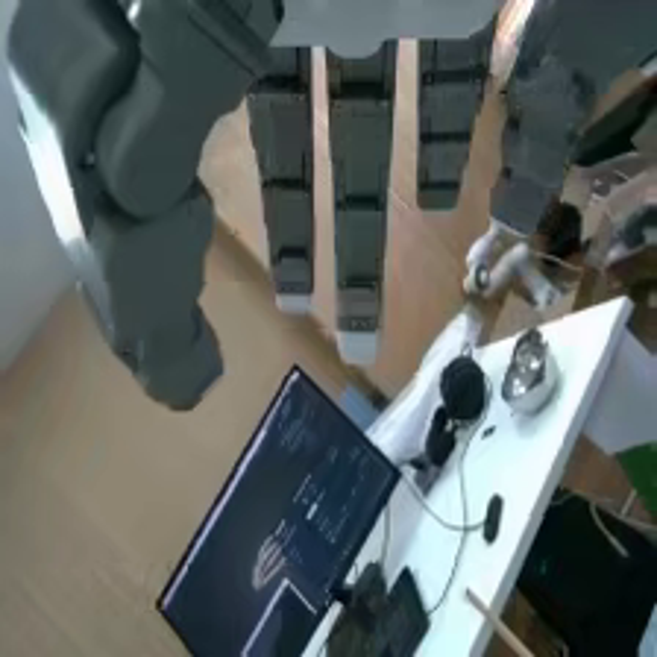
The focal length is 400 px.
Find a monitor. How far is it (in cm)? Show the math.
Location: (288, 514)
Endpoints: (217, 495), (347, 569)
Size in the image = sqrt((347 - 217)^2 + (569 - 495)^2) = 150 px
Physical size ≈ 33.1 cm
Depth = focal length * physical size / size in the image = 400 * 33.1 / 150 = 88.3 cm
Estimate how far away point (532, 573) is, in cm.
91.5
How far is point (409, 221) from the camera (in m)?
2.785
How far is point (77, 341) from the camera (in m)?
2.562
